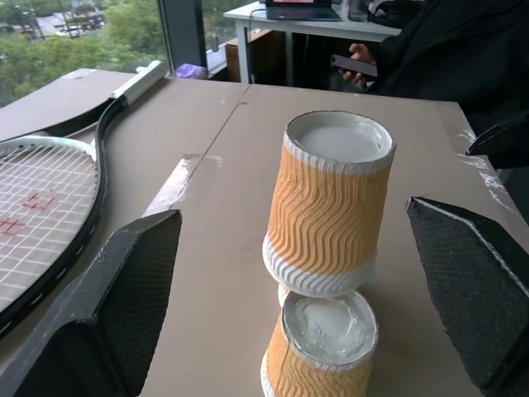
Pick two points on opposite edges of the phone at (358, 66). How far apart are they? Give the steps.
Physical size ≈ 13.0 cm
Edges: (331, 60), (377, 71)
Apparent size = √((377 - 331)² + (71 - 60)²) = 47 px
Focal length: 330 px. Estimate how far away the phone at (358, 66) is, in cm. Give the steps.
Depth = focal length × physical size / apparent size = 330 × 13.0 / 47 = 91.3 cm
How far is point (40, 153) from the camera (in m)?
0.422
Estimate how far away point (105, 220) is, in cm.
33.9
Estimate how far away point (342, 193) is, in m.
0.144
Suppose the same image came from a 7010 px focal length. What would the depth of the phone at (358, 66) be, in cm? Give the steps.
Depth = focal length × physical size / apparent size = 7010 × 13.0 / 47 = 1938.9 cm
